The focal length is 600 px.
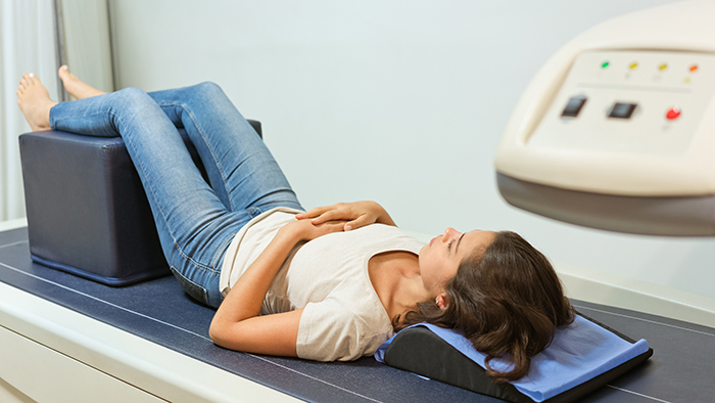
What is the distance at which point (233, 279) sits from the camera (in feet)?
4.65

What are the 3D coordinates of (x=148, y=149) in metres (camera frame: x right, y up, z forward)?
(-0.57, 0.14, 1.63)

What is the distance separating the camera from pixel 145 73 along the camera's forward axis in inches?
142

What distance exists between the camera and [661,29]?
1.88 ft

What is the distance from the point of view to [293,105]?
117 inches

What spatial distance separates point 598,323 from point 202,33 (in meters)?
2.64

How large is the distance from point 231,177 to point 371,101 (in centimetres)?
113

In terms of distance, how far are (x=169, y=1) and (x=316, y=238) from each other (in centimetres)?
251

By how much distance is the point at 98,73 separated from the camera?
357 centimetres

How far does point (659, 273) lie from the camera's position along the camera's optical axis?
2115mm

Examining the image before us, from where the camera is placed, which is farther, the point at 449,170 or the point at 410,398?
the point at 449,170

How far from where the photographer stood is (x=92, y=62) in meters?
3.52

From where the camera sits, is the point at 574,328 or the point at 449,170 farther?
the point at 449,170

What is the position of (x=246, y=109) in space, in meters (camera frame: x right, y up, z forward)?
(-0.59, 0.48, 3.16)

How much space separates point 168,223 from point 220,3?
76.1 inches

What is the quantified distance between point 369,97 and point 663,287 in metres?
1.49

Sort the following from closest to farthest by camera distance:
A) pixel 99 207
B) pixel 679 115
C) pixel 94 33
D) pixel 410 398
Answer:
pixel 679 115 → pixel 410 398 → pixel 99 207 → pixel 94 33

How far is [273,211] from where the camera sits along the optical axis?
156 centimetres

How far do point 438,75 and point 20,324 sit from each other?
1734 mm

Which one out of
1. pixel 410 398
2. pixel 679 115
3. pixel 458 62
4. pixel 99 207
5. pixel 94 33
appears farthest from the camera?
pixel 94 33

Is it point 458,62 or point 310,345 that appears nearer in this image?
point 310,345

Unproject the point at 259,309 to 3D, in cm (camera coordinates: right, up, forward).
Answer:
(-21, -23, 127)

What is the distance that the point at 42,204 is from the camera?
1.85 meters
